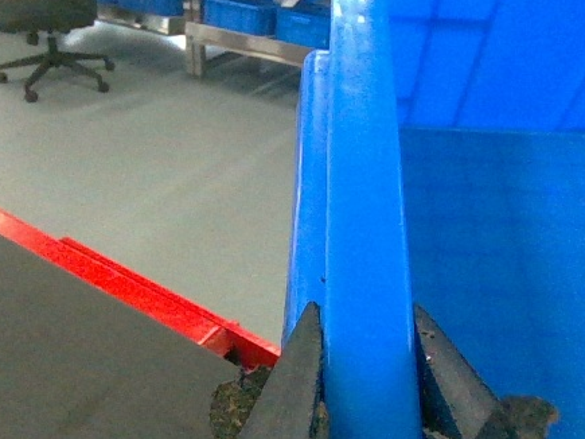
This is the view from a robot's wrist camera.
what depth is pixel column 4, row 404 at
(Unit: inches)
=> 16.4 in.
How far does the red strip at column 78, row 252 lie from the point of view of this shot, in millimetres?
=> 557 mm.
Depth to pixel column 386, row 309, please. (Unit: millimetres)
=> 89 mm.
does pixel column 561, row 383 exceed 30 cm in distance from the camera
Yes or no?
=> No.
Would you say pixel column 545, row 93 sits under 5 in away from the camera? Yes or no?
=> No.
